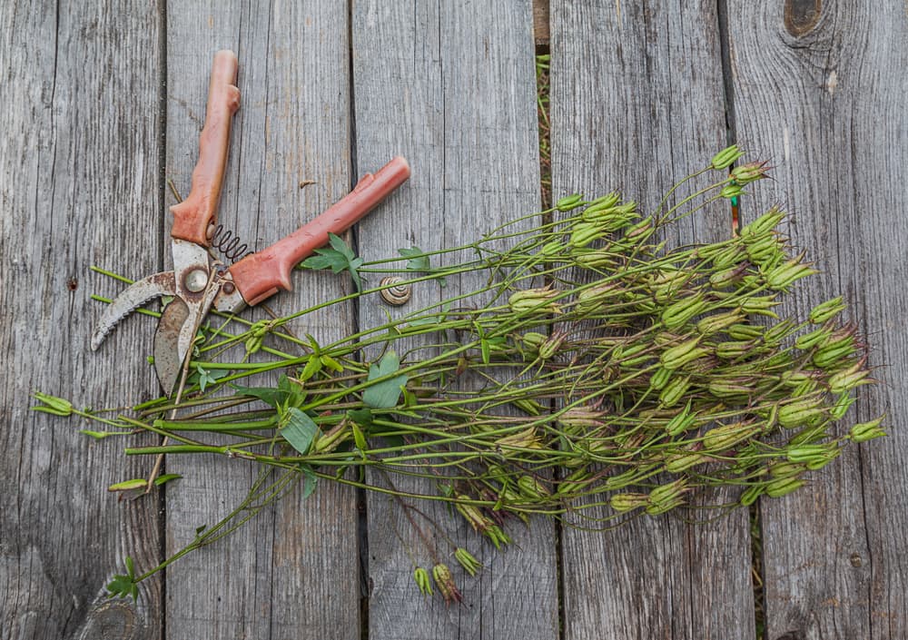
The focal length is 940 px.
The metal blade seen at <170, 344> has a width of 2.0 cm.
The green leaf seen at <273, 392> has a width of 1.8 cm.
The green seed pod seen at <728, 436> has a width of 1.3 cm.
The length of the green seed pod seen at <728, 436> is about 3.2 cm.
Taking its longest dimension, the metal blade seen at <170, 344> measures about 5.6 cm.
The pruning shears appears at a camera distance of 56.1 cm.
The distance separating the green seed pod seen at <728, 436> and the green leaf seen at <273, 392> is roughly 25.3 cm.
